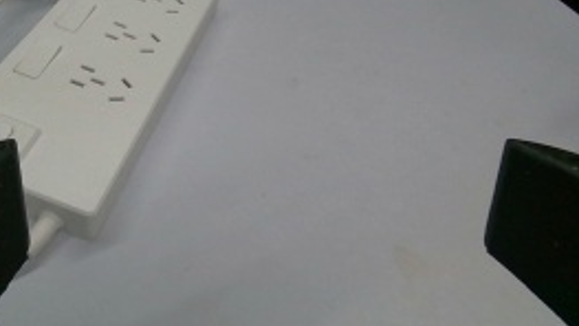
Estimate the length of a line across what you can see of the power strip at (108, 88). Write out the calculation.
True size ≈ 8.9 cm
Endpoints: (21, 42), (157, 114)
Size in the image = √((157 − 21)² + (114 − 42)²) = 154 px
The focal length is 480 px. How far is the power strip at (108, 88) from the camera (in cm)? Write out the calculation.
Depth = focal length × true size / size in the image = 480 × 8.9 / 154 = 27.7 cm
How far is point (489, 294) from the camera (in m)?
0.27
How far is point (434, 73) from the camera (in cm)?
38.6
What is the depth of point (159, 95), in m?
0.27
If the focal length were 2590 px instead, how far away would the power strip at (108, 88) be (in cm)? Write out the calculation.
Depth = focal length × true size / size in the image = 2590 × 8.9 / 154 = 149.7 cm
